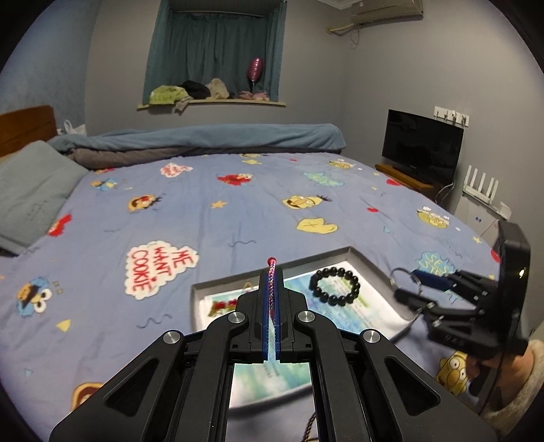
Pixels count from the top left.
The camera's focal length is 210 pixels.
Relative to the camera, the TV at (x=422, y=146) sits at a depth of 119.9cm.
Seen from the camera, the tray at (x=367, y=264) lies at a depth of 34.2cm.
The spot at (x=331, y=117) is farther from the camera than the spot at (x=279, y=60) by 57.8cm.
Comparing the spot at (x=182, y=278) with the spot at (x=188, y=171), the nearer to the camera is the spot at (x=182, y=278).
